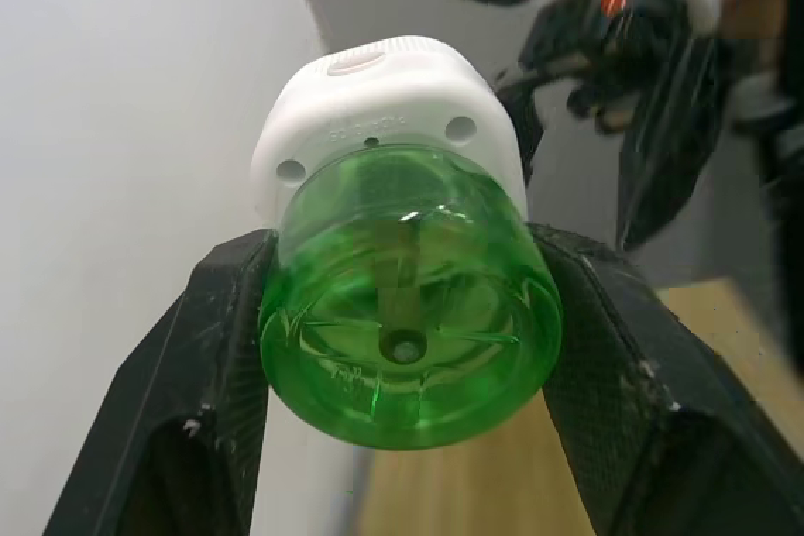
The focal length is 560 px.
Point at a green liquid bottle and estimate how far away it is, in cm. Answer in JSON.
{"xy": [411, 320], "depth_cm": 8.1}
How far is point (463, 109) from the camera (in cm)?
10.3
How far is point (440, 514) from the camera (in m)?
0.368
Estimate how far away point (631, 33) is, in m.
0.183
